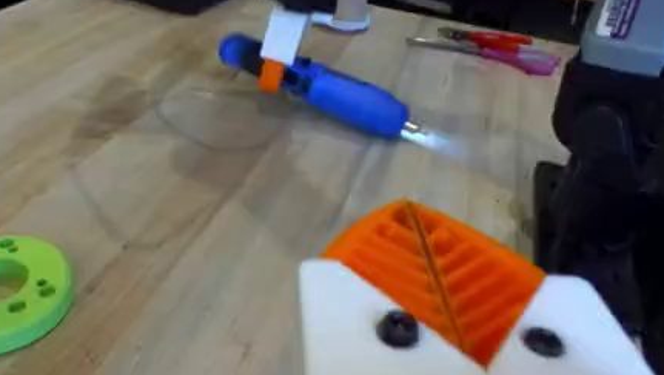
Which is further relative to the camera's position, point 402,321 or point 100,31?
point 100,31

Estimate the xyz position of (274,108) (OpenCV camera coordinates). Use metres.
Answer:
(-0.062, -0.085, 0.601)

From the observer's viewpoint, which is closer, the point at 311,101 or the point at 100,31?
the point at 311,101

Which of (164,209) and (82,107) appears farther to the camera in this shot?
(82,107)

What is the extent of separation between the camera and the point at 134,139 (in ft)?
1.682

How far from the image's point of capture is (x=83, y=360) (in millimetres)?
316

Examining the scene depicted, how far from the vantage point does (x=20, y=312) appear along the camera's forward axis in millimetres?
313

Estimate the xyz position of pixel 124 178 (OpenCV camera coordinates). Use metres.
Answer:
(-0.178, -0.008, 0.464)

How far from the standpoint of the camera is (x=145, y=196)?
0.447 meters

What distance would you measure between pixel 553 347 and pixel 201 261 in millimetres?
318

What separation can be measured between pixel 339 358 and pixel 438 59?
2.356ft

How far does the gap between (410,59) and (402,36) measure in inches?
3.36

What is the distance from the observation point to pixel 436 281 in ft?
0.443

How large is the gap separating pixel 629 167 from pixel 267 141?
0.301 m

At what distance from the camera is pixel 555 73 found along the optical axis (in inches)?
31.07

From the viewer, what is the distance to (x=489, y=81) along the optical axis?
73.6 centimetres

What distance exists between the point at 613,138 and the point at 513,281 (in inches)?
12.16

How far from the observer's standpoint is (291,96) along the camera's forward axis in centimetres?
63.0

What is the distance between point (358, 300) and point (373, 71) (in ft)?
2.036

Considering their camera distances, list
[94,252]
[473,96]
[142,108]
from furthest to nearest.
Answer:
[473,96] > [142,108] > [94,252]

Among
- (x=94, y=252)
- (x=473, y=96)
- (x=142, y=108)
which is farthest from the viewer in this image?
(x=473, y=96)

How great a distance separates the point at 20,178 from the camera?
0.443 meters

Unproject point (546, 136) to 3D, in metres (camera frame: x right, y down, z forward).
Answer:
(0.228, -0.055, 0.632)
